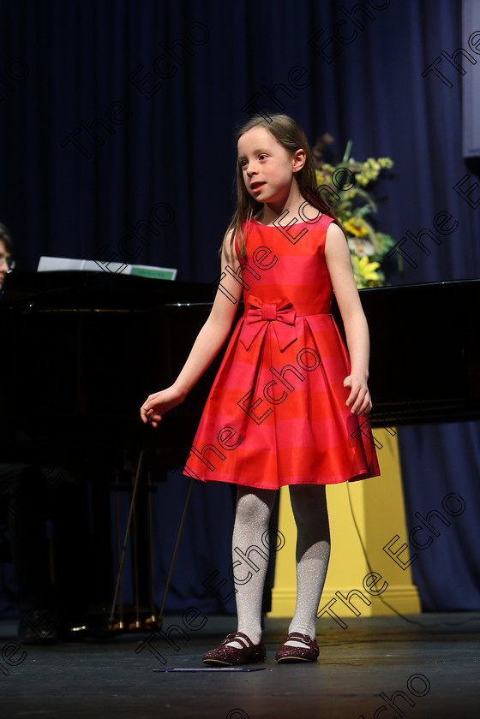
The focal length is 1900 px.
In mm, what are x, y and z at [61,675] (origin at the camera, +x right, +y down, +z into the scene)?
(-337, 598, 3582)

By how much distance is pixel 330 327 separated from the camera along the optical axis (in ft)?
12.8

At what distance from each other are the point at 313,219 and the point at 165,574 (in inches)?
192

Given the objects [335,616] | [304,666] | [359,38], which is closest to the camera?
[304,666]

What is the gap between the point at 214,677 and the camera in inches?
130

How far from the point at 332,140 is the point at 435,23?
2.26 feet

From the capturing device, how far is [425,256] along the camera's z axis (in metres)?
8.09

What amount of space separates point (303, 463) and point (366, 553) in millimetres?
3733

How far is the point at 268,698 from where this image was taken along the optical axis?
2770mm

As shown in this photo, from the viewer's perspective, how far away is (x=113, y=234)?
8.98 metres

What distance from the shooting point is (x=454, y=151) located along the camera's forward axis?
321 inches

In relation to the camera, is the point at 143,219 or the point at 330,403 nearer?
the point at 330,403

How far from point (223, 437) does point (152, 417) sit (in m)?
0.22

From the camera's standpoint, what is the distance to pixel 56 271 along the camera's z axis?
5641mm

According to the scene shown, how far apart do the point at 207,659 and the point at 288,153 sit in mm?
1101

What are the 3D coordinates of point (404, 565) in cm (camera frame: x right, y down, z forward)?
(66, 83, 767)

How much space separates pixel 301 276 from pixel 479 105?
14.0 feet

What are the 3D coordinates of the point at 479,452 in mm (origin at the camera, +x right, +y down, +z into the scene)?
(993, 386, 7867)

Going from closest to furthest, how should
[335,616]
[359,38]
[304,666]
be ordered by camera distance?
1. [304,666]
2. [335,616]
3. [359,38]

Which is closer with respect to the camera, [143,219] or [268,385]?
[268,385]

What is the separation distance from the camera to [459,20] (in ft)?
27.0

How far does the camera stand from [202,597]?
853cm
